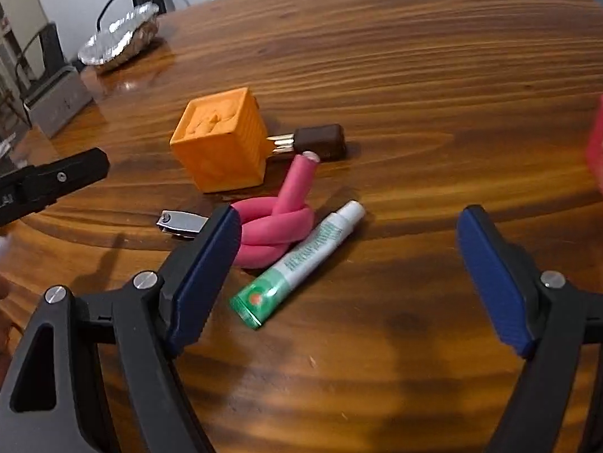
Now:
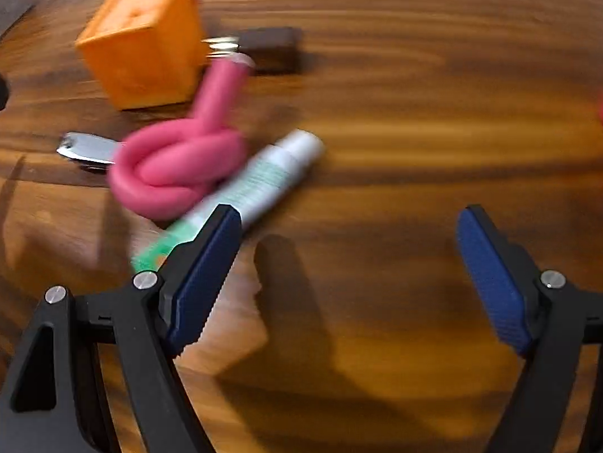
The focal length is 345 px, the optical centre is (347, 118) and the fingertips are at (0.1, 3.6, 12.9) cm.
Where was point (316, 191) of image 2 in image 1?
[363, 241]
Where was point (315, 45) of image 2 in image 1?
[354, 135]
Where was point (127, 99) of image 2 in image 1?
[211, 184]
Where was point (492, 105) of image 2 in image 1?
[493, 164]
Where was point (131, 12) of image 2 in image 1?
[212, 119]
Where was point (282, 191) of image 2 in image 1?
[337, 242]
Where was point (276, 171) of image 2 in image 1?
[333, 229]
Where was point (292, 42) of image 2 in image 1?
[339, 136]
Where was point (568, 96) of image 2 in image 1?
[555, 148]
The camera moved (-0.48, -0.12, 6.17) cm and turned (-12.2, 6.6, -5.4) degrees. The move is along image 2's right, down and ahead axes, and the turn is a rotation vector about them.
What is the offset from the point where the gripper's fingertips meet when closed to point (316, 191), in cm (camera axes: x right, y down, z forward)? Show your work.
Match in image 1: (363, 241)
Lens distortion: too large to triangulate
Depth ≈ 14.4 cm
Right of the camera = (x - centre x) * depth / focal length = (316 - 347) * 14.4 / 345 = -1.3 cm
Down from the camera = (y - centre y) * depth / focal length = (191 - 118) * 14.4 / 345 = 3.0 cm
Offset = (right, down, depth) - fingertips = (-1.3, 3.0, 14.4) - (0.1, 3.6, 12.9) = (-1.4, -0.6, 1.5) cm
Between the fingers? no
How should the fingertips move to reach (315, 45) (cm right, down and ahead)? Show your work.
Match in image 1: (354, 135)
Lens distortion: small
Without the rotation = (354, 135) rotated by (12.2, -6.6, 5.4) degrees = (316, 60)
Parallax in y = 60 - 45 = 15 px
Pixels from centre = 60 - 118 = -58 px
Depth = (focal length * move down - pixels from centre * move ahead) / parallax = (345 * (-0.12) - (-58) * 6.17) / 15 = (-41.4 - (-357.86)) / 15 = 316.46 / 15 = 21.1 cm
Right of the camera = (x - centre x) * depth / focal length = (315 - 347) * 21.1 / 345 = -2.0 cm
Down from the camera = (y - centre y) * depth / focal length = (45 - 118) * 21.1 / 345 = -4.5 cm
Offset = (right, down, depth) - fingertips = (-2.0, -4.5, 21.1) - (0.1, 3.6, 12.9) = (-2.1, -8.1, 8.2) cm
Between the fingers? no
